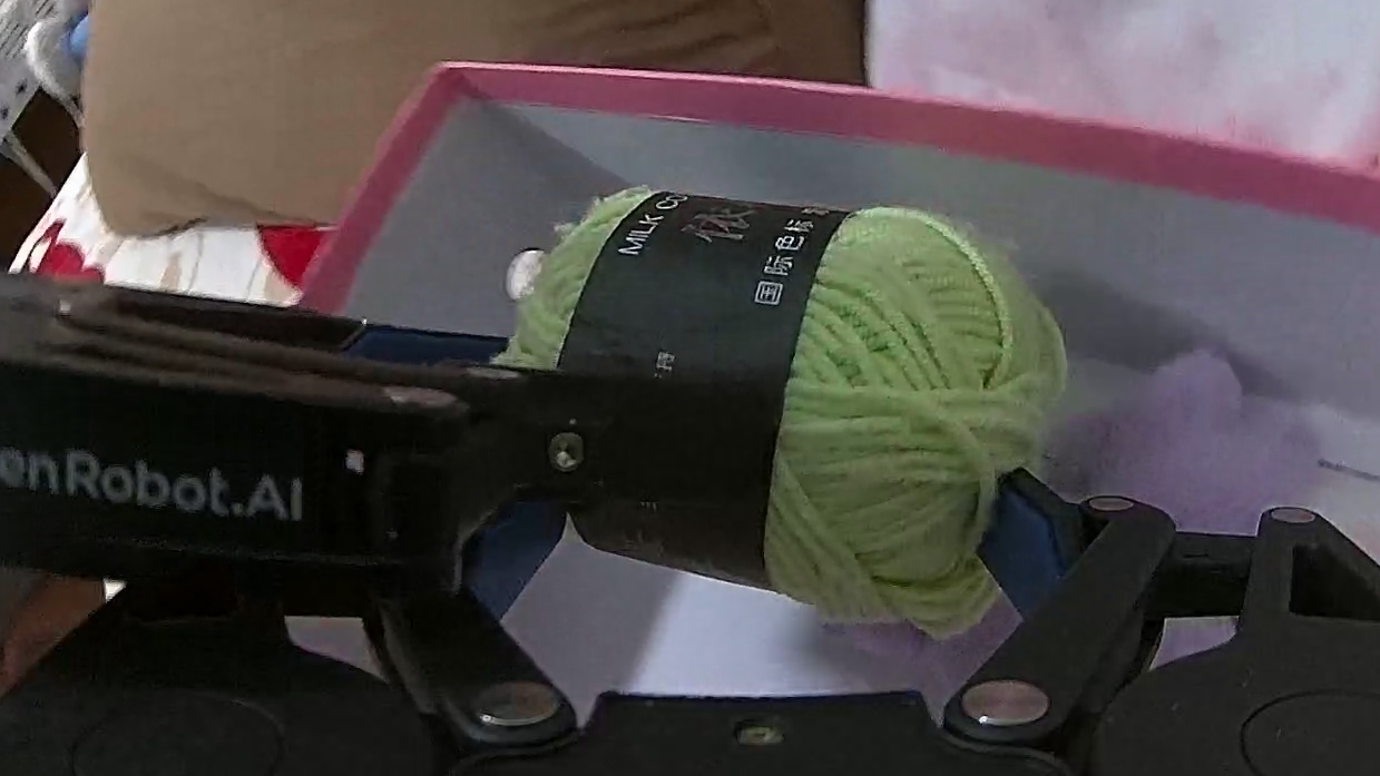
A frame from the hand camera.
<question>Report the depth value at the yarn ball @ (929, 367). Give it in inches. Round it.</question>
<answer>5 inches</answer>
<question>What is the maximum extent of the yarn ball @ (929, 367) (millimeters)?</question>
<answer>66 millimeters</answer>
